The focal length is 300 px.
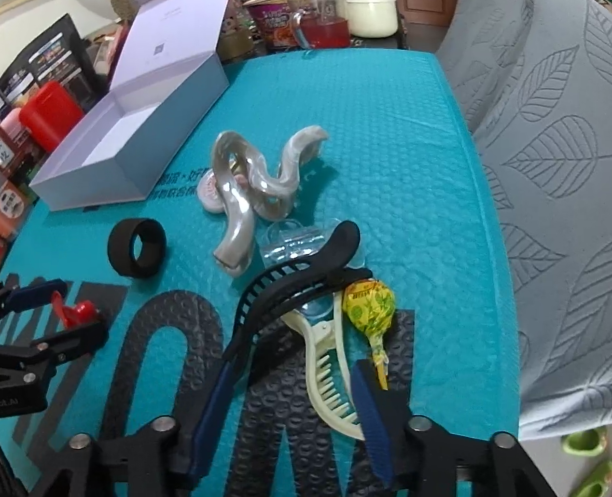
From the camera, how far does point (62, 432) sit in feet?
0.442

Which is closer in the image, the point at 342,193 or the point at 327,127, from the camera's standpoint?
the point at 342,193

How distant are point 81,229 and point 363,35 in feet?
1.722

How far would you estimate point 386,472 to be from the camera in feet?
0.199

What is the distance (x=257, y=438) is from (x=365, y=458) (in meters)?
0.056

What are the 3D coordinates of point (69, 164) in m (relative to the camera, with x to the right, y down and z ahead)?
(-0.352, -0.142, 0.334)

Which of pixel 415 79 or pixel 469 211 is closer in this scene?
pixel 469 211

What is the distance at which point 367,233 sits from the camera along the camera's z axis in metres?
0.185

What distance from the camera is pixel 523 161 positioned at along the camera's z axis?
26.5 cm

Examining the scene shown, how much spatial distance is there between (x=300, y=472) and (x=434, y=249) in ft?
0.473

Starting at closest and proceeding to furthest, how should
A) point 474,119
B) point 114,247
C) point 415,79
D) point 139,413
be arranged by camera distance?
point 139,413 → point 114,247 → point 415,79 → point 474,119

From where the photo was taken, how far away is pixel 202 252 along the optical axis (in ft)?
0.664

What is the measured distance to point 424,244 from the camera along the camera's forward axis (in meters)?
0.172

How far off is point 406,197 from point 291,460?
0.175 metres

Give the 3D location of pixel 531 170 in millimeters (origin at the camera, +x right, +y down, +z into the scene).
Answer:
(249, -96, 252)

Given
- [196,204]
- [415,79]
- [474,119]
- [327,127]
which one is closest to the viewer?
[196,204]

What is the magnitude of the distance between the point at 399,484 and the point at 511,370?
10.2 cm

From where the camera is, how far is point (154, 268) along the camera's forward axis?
196 millimetres

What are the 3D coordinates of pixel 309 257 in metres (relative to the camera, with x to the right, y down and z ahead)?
(0.002, 0.004, 0.148)

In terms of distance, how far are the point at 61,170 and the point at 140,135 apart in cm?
21.9

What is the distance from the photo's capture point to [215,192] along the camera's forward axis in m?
0.217

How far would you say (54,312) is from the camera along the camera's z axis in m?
0.204

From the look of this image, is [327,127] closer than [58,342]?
No
